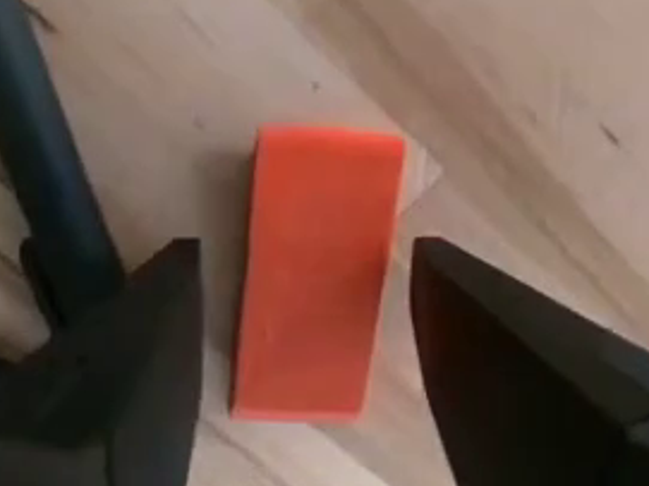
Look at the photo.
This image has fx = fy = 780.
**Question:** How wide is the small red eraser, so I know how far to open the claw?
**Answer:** 0.8 in

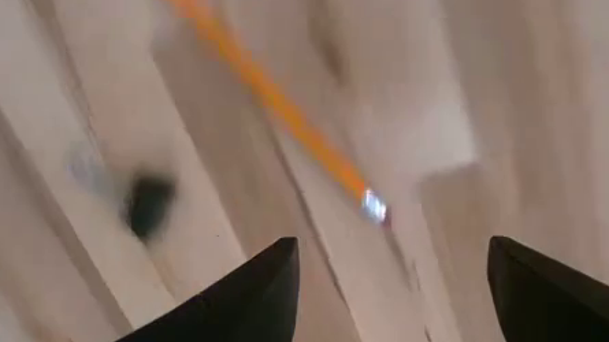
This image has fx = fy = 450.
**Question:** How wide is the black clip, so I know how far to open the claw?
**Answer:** 0.8 in

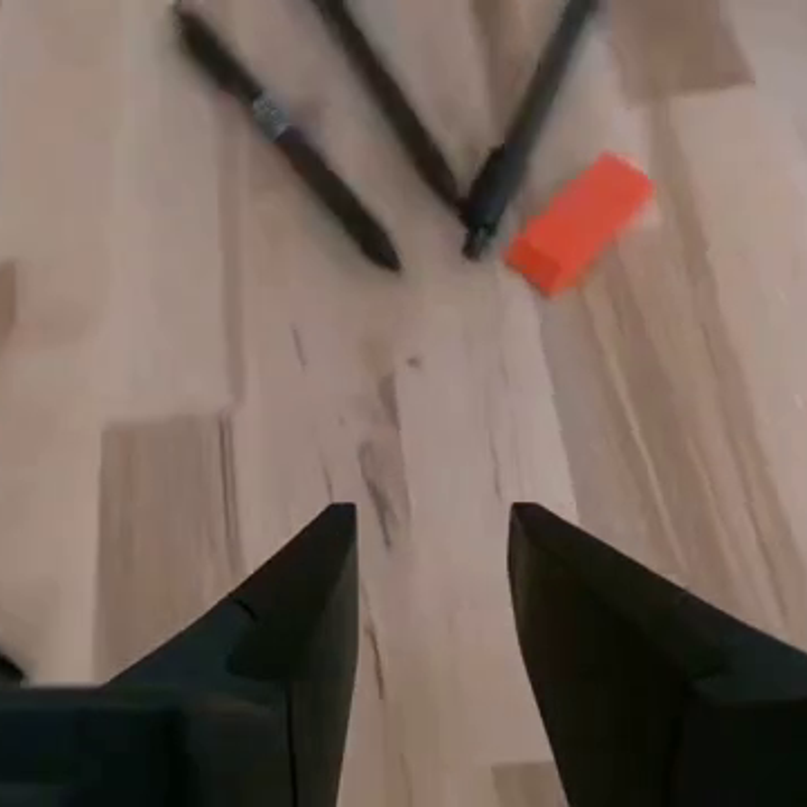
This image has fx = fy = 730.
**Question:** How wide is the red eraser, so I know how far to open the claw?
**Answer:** 0.9 in

